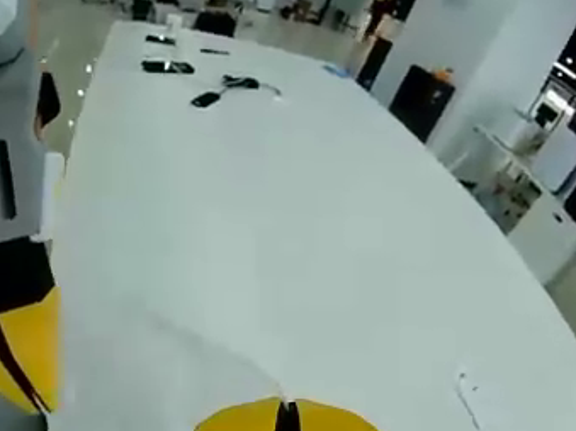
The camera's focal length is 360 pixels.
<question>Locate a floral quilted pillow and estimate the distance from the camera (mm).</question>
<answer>Not visible.</answer>
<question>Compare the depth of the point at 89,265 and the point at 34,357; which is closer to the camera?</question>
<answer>point at 34,357</answer>
